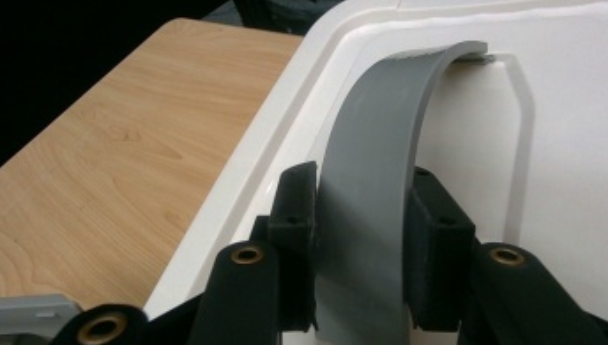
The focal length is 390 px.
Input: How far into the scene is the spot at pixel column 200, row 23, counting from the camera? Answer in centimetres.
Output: 53.5
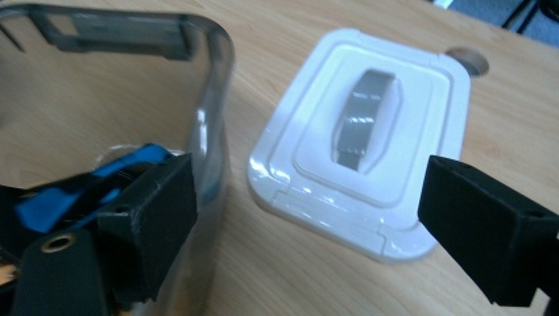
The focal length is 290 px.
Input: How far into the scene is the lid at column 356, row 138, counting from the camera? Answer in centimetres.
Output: 23.8
